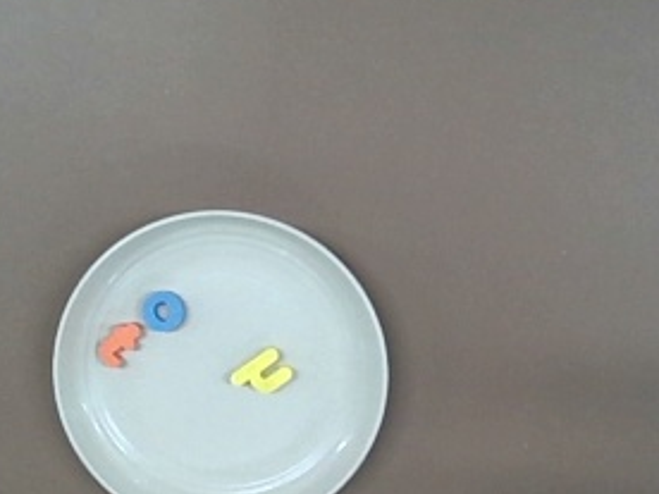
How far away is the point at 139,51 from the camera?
21.46 inches

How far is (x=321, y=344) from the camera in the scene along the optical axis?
21.90 inches

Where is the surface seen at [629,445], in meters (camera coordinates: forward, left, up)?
(0.568, -0.186, -0.124)

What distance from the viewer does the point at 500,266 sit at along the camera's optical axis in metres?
0.557

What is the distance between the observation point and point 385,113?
21.57 inches

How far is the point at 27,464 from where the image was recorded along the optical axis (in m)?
0.576

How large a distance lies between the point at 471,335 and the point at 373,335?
0.064 m

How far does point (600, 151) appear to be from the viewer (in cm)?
54.9

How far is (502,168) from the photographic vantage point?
55.1cm

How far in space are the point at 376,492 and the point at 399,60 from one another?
264 mm

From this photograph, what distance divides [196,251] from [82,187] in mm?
79

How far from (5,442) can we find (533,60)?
0.398 meters

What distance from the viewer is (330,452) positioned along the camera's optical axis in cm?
56.0

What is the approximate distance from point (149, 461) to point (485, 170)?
0.891 feet

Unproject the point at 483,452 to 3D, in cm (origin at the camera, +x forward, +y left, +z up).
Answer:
(57.0, -9.6, -12.8)

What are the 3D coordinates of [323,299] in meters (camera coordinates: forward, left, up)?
(0.550, 0.004, -0.032)

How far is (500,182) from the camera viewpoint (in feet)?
1.810

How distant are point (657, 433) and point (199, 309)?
0.293 meters
